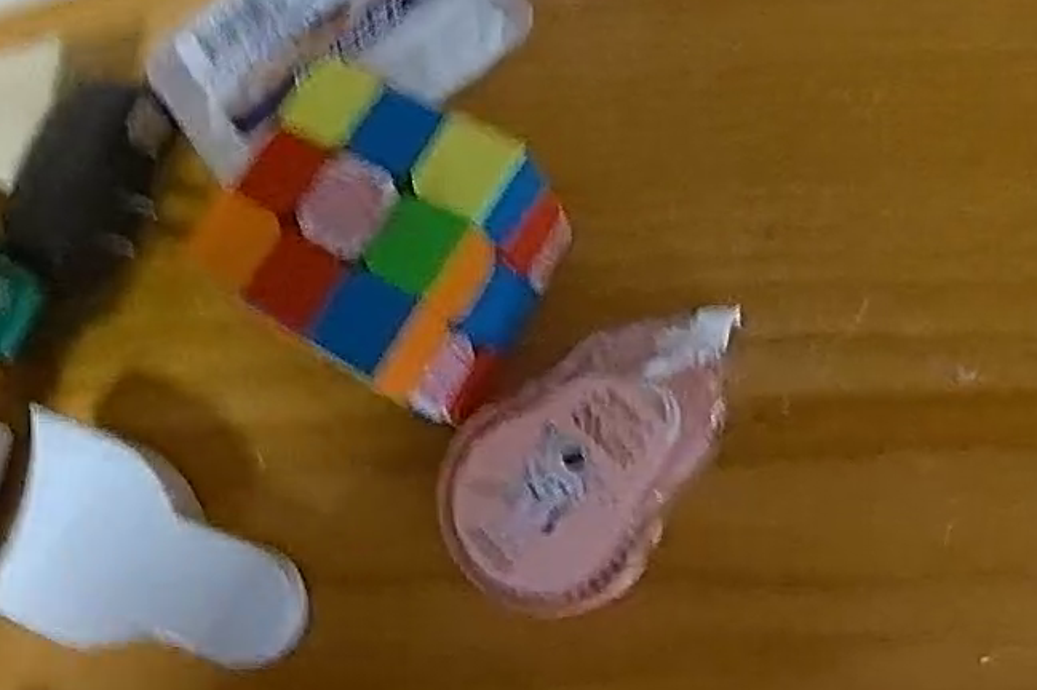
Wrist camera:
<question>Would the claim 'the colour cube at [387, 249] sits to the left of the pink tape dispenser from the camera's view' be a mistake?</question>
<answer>no</answer>
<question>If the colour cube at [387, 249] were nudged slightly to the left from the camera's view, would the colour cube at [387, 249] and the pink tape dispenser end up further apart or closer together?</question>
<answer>further apart</answer>
